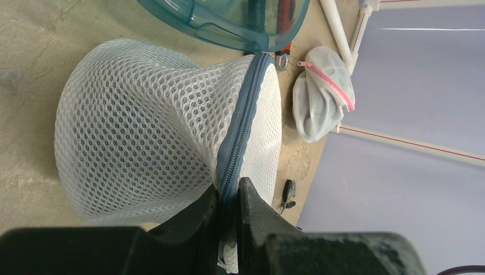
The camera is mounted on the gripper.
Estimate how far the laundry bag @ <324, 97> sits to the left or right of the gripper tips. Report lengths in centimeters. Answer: 14.8 right
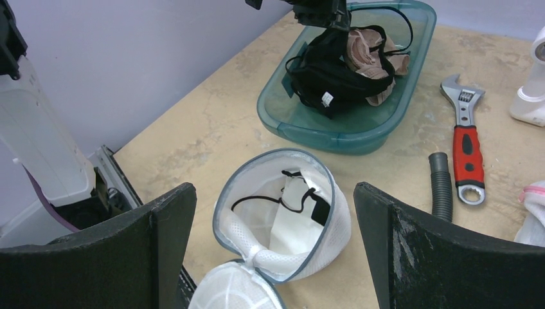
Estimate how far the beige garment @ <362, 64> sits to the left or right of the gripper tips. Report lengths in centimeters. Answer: 14.8 right
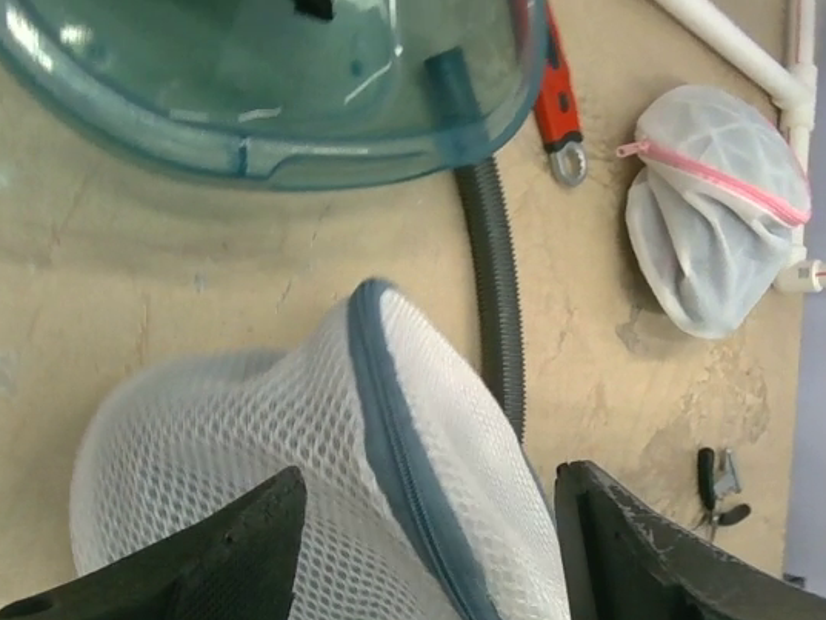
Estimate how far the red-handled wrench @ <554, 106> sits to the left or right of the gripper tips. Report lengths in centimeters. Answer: 6.0 right
